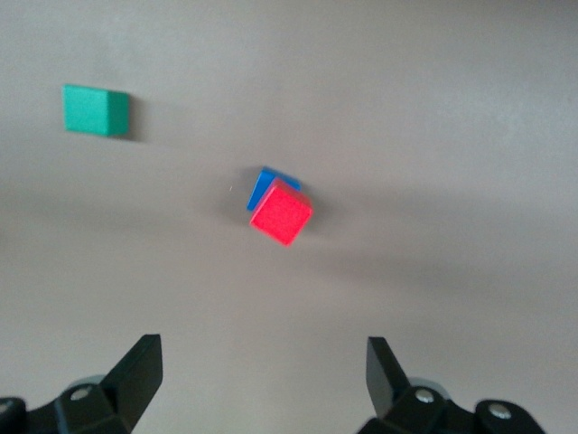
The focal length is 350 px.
Compute the distance between the fingertips and the block near (95, 110). In centimetres, please. A rough figure will do. Don't use digits.

Thirty-four centimetres.

What direction, left or right, puts the gripper in line with the blue cube near (267, 174)?

Left.

Tell me whether the jaws would still fall short of the blue cube near (267, 174) once pushed 10 centimetres along their axis. Write 1 for yes and 0 for no.

1

up or down in the cam view to aim at the blue cube near (267, 174)

Up.

